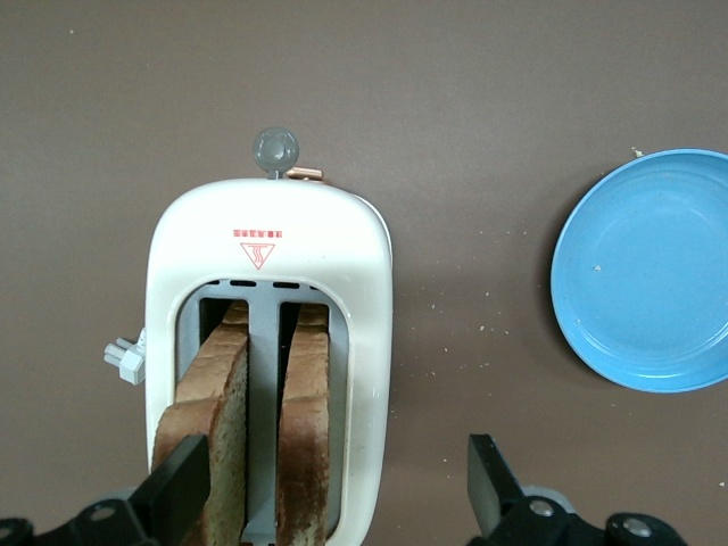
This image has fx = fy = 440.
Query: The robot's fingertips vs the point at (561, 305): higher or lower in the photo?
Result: In the photo, the robot's fingertips appear lower than the point at (561, 305).
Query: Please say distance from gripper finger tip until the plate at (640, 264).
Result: Around 32.4 centimeters, I'd say.
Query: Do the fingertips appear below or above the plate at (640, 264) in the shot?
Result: The fingertips appear below the plate at (640, 264) in the shot.
